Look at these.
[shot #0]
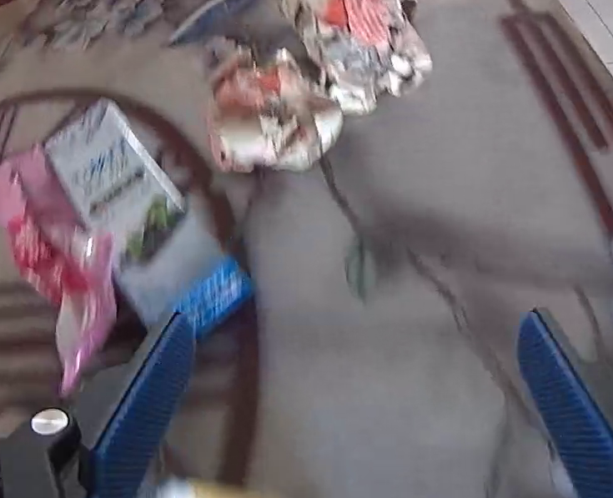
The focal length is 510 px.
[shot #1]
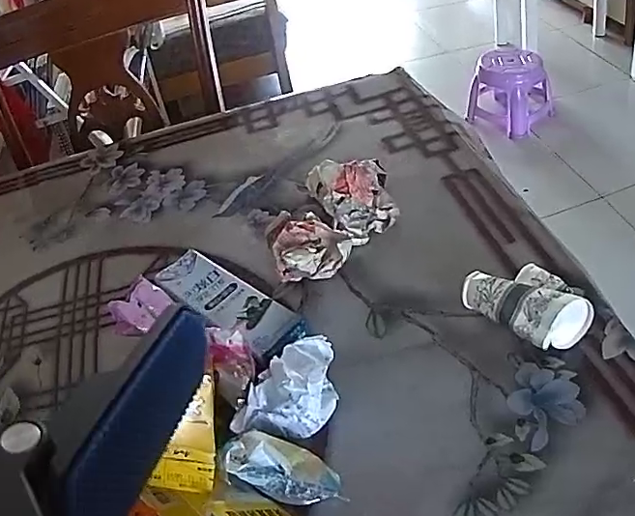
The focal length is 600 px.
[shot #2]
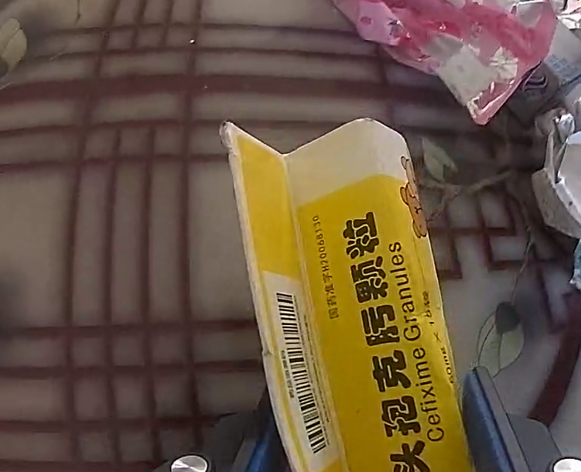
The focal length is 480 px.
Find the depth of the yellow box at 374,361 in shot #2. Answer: 10.4cm from the camera.
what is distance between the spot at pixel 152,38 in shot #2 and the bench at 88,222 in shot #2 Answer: The distance is about 9.3cm.
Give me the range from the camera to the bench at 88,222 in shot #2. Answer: Around 16.4cm.
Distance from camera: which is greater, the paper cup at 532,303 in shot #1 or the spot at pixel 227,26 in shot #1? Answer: The spot at pixel 227,26 in shot #1 is the farther one.
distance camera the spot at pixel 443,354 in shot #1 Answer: Estimated at 45.9cm.
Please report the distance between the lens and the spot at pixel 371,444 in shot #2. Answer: Roughly 10.0cm from the viewpoint.
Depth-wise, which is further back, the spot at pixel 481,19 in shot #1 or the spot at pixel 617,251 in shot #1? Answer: The spot at pixel 481,19 in shot #1 lies farther out.
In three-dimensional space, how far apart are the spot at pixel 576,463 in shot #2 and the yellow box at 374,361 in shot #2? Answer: approx 5.0cm
